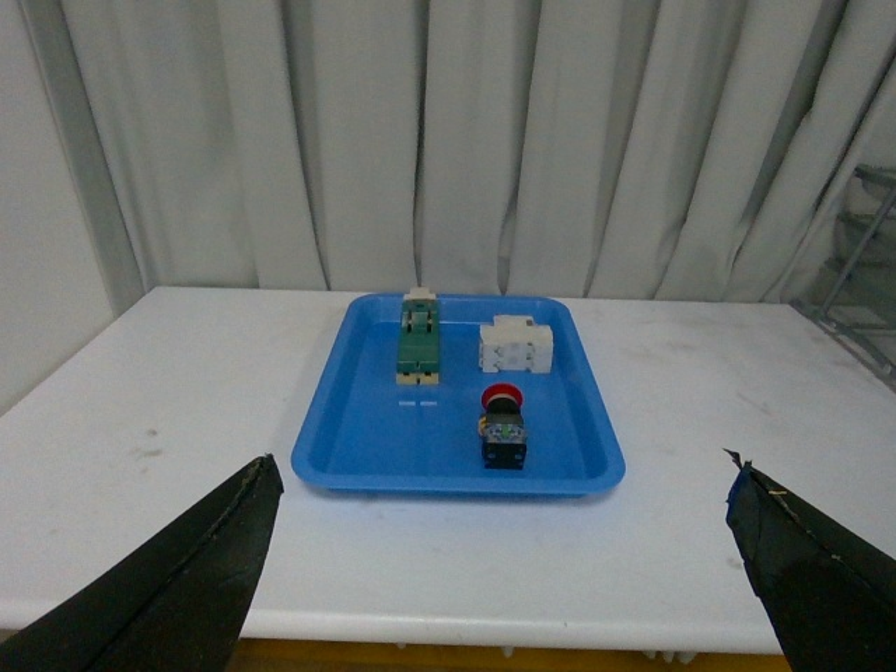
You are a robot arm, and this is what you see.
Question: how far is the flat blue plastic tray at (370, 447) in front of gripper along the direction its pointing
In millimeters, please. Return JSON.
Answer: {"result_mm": 309}

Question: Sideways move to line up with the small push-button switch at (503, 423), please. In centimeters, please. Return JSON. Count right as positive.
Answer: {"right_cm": 3.9}

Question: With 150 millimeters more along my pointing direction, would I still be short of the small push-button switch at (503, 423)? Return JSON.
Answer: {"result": true}

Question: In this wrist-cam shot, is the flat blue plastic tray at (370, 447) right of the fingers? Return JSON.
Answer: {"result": false}

